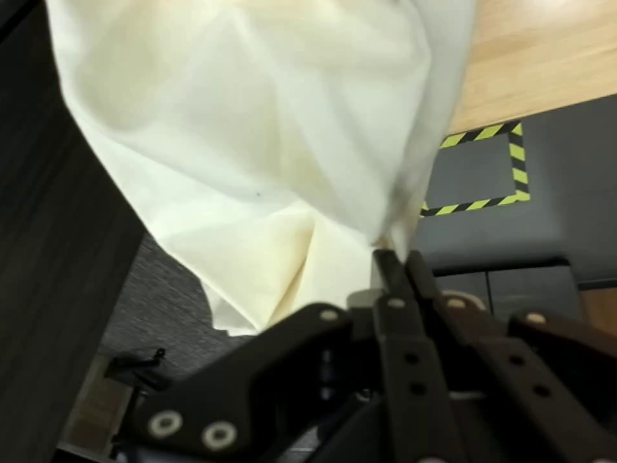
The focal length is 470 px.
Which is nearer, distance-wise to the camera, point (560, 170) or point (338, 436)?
point (338, 436)

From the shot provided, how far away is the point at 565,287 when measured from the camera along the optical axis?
2.339 metres

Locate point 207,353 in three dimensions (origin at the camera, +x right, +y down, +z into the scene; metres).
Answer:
(-0.831, 1.008, 3.911)

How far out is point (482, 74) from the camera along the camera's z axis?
1.822ft

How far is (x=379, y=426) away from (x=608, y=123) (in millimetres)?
2107

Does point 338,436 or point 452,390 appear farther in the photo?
point 452,390

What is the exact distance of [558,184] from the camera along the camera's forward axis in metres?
2.072

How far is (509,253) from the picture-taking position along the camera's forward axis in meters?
2.476

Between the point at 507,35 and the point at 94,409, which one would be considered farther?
the point at 94,409

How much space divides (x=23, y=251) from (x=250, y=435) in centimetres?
75.7

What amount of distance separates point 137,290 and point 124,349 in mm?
1101

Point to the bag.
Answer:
(263, 141)

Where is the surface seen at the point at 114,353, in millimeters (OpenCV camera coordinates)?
(-1686, 1058, 4119)

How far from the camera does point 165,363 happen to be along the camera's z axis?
4171 mm

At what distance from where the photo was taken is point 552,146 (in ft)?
6.259

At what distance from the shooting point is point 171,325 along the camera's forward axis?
3.563 metres

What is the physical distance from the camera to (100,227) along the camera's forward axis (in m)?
0.843

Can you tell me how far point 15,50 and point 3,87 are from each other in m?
0.084
